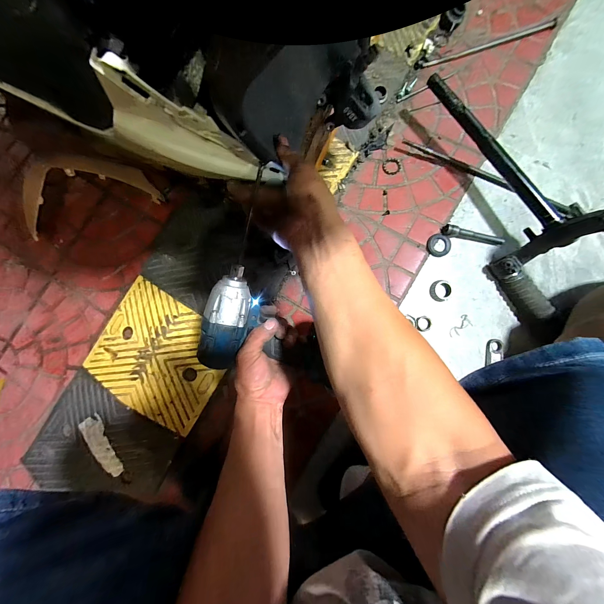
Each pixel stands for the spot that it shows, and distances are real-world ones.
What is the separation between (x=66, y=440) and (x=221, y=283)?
1.910ft

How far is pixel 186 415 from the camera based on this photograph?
21.77 inches

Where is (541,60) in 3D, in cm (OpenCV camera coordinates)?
(55.2, -55.6, 58.4)

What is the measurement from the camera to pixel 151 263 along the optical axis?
598 mm

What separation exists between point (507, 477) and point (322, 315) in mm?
174

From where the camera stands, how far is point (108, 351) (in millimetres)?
580

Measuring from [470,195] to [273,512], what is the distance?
683 mm

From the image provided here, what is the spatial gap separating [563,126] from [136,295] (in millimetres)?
1048

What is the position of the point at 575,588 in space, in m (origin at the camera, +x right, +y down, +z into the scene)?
(0.120, 0.126, 0.112)

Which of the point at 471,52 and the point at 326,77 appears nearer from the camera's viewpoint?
the point at 326,77

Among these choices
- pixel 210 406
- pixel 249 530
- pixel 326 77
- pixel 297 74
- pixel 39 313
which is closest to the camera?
pixel 249 530

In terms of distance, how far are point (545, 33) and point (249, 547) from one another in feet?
3.618

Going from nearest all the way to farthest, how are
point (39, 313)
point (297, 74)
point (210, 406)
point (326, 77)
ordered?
point (297, 74) → point (326, 77) → point (210, 406) → point (39, 313)

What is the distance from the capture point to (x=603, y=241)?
0.569 metres

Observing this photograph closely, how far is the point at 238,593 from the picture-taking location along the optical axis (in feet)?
0.720

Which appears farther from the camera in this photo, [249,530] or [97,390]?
[97,390]

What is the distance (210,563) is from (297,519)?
0.349 metres

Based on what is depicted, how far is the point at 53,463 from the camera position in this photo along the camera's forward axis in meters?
0.559

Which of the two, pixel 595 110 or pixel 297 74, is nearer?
pixel 297 74

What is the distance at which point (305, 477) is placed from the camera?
539mm

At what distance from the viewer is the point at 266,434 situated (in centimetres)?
31.9

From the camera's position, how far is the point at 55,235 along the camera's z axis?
0.616m

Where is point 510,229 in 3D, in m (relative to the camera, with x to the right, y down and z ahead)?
(0.469, -0.163, 0.570)
